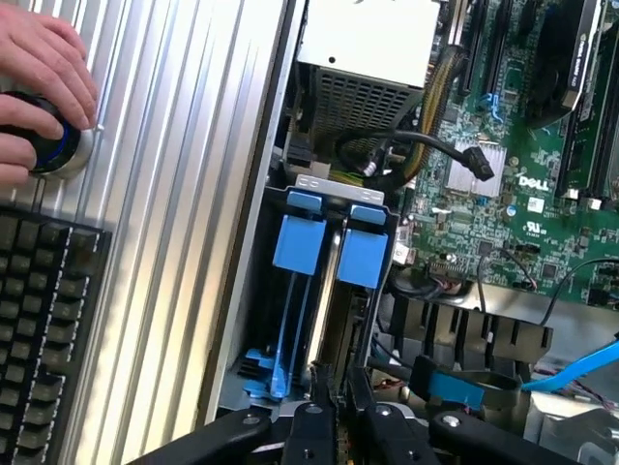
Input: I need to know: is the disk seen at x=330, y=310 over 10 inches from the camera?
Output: No
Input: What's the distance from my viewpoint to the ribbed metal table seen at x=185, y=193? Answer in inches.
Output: Roughly 13.8 inches from the viewpoint.
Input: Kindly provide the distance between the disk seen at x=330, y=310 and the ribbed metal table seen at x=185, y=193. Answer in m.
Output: My estimate is 0.214 metres.
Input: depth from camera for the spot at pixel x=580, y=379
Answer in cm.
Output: 29.4 centimetres from the camera.
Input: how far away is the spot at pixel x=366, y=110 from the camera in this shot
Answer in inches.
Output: The depth is 8.8 inches.
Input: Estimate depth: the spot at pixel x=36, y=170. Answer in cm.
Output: It's 32.6 centimetres away.
